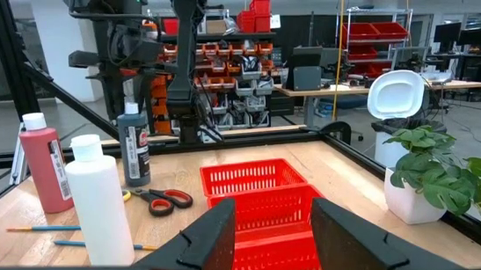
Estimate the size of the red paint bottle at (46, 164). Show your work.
Real size: about 16.4 cm
Edge pixels: (32, 113), (59, 211)
Size in the image = sqrt((59 - 32)^2 + (211 - 113)^2) = 102 px
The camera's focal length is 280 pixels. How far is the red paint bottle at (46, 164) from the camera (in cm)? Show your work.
Depth = focal length * real size / size in the image = 280 * 16.4 / 102 = 45.0 cm
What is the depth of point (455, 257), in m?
0.339
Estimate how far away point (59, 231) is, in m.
0.422
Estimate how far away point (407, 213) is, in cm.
39.8
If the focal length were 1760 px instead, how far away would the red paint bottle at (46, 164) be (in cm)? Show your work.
Depth = focal length * real size / size in the image = 1760 * 16.4 / 102 = 283.0 cm
